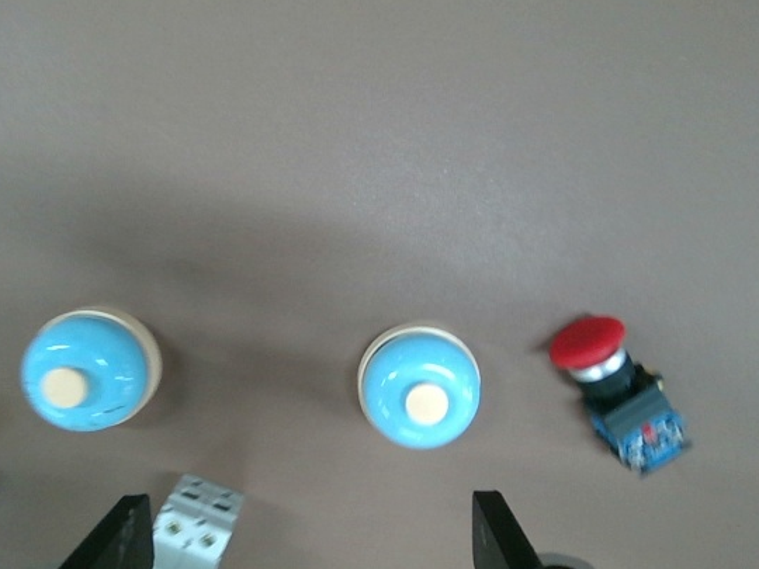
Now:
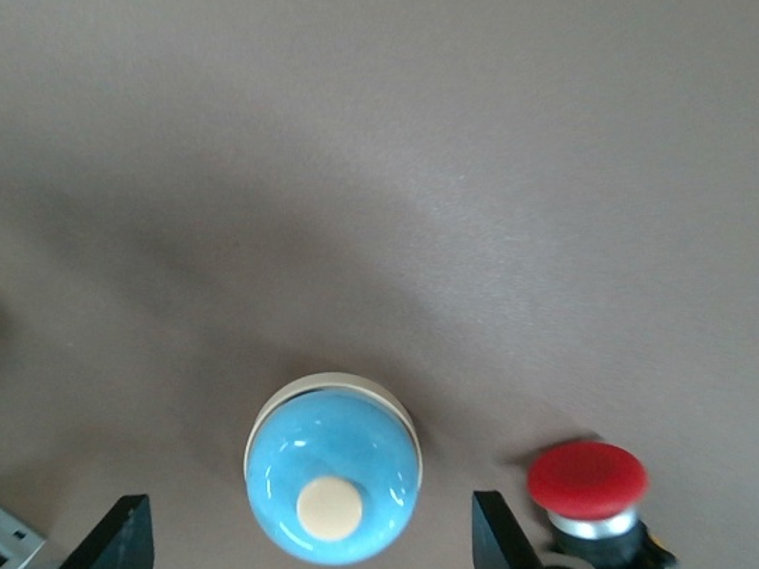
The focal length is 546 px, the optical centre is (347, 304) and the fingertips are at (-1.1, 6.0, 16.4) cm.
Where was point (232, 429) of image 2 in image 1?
[345, 383]
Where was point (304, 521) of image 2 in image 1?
[413, 417]
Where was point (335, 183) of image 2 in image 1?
[364, 201]
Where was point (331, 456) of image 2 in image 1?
[417, 373]
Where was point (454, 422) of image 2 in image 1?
[491, 333]
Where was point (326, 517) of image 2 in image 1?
[427, 410]
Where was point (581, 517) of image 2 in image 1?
[589, 365]
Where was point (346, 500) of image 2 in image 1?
[436, 396]
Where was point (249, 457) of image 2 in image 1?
[363, 395]
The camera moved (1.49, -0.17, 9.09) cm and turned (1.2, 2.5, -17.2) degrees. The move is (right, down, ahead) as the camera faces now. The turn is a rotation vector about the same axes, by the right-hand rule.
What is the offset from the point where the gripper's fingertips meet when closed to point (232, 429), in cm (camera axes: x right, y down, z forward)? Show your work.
Match in image 1: (345, 383)
Lens distortion: small
Corrected for the turn = (345, 383) rotated by (-1.2, -2.5, 17.2) degrees = (296, 387)
Shift in x = 296 - 232 = 64 px
Pixels from centre = 296 - 347 = -51 px
Depth = (focal length · move right - pixels from centre · move ahead) / shift = (546 · 1.49 - (-51) · 9.09) / 64 = (813.54 - (-463.59)) / 64 = 1277.13 / 64 = 20.0 cm
Right of the camera = (x - centre x) · depth / focal length = (232 - 347) · 20.0 / 546 = -4.2 cm
Down from the camera = (y - centre y) · depth / focal length = (429 - 304) · 20.0 / 546 = 4.6 cm
From the fingertips = (right, down, depth) - fingertips = (-4.2, 4.6, 20.0) - (-1.1, 6.0, 16.4) = (-3.1, -1.4, 3.6) cm
If I closed now, would that point be between the fingertips? no
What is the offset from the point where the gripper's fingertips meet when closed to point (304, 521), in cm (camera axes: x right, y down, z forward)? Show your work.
Match in image 1: (413, 417)
Lens distortion: small
Corrected for the turn = (413, 417) rotated by (-1.2, -2.5, 17.2) degrees = (351, 439)
Shift in y = 439 - 521 = -82 px
Pixels from centre = 439 - 304 = 135 px
Depth = (focal length · move down - pixels from centre · move ahead) / shift = (546 · (-0.17) - 135 · 9.09) / (-82) = (-92.82 - 1227.15) / (-82) = -1319.97 / (-82) = 16.1 cm
Right of the camera = (x - centre x) · depth / focal length = (304 - 347) · 16.1 / 546 = -1.3 cm
Down from the camera = (y - centre y) · depth / focal length = (521 - 304) · 16.1 / 546 = 6.4 cm
From the fingertips = (right, down, depth) - fingertips = (-1.3, 6.4, 16.1) - (-1.1, 6.0, 16.4) = (-0.2, 0.4, -0.3) cm
If I closed now, would that point be between the fingertips? yes
